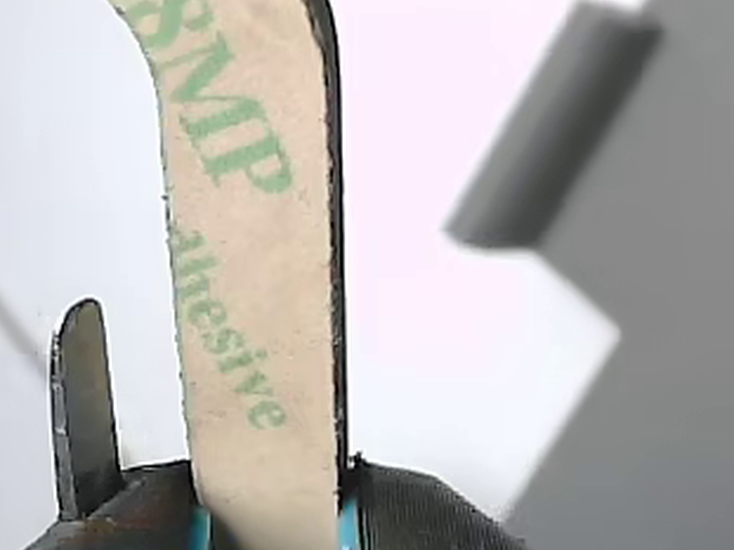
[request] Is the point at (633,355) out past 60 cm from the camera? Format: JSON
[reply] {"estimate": false}
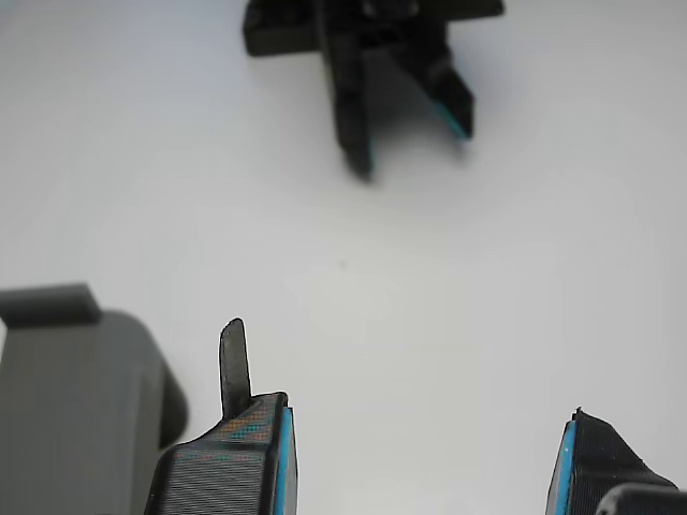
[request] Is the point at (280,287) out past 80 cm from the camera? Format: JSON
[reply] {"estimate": false}
